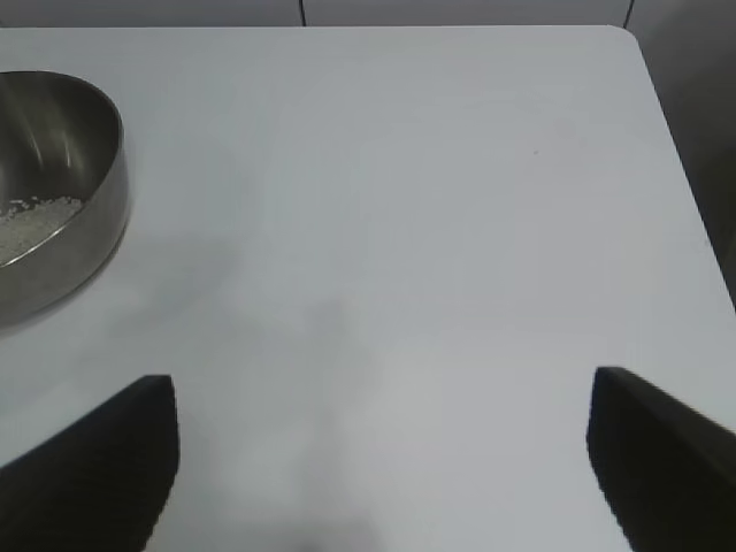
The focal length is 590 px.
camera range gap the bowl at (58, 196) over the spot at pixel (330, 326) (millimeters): 76
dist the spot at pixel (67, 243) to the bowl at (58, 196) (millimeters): 130
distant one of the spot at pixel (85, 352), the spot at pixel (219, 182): spot at pixel (219, 182)
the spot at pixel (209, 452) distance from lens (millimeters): 340
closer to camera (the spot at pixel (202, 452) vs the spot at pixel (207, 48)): spot at pixel (202, 452)
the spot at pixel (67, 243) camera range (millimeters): 368
